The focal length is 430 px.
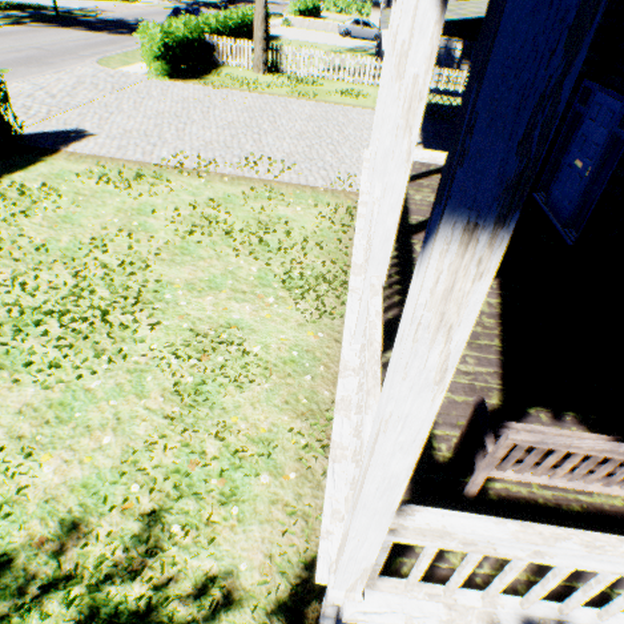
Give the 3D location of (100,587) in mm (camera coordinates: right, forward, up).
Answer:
(-1799, 3547, -2358)

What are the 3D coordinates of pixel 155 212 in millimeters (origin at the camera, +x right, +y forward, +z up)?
(-3339, 9430, 2099)

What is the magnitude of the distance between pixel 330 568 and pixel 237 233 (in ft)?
23.9

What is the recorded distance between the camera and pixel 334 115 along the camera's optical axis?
59.2ft

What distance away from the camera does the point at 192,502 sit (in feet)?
14.0

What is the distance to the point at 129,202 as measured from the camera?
32.0 ft

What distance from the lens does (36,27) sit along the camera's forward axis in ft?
94.0

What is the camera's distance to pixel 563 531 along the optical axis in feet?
7.07

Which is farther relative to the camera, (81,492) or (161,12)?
(161,12)

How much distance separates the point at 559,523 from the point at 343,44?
142 feet

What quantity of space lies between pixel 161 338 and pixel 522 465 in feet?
16.3

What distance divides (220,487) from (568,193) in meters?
8.12

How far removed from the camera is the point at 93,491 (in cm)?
430

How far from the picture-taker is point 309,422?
5213 mm

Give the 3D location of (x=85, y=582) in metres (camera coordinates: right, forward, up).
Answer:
(-1.96, 3.63, -2.36)

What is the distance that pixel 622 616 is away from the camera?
267 cm

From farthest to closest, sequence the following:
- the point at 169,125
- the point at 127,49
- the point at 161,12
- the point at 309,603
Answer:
1. the point at 161,12
2. the point at 127,49
3. the point at 169,125
4. the point at 309,603

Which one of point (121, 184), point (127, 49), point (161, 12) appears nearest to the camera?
point (121, 184)

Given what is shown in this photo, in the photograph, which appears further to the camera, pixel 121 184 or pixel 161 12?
pixel 161 12

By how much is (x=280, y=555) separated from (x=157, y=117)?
49.9 feet

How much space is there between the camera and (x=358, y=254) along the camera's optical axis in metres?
6.49

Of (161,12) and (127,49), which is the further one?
(161,12)

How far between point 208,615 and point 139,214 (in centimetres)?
793
